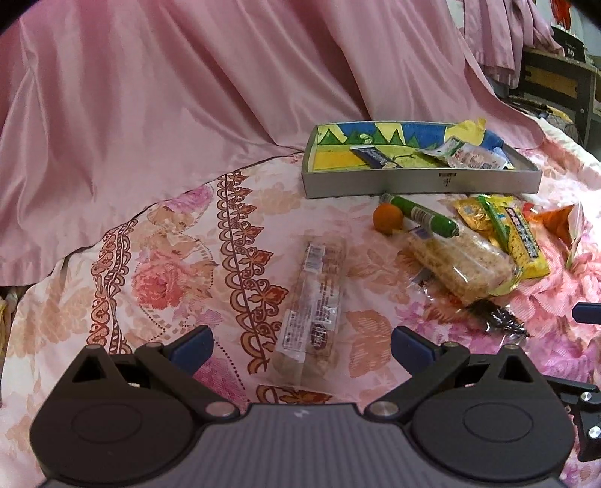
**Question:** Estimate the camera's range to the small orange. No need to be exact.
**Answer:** 11 inches

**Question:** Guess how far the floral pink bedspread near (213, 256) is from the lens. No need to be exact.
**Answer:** 11 inches

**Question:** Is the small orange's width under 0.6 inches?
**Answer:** no

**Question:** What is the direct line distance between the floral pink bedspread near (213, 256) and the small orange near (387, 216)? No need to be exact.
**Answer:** 7 inches

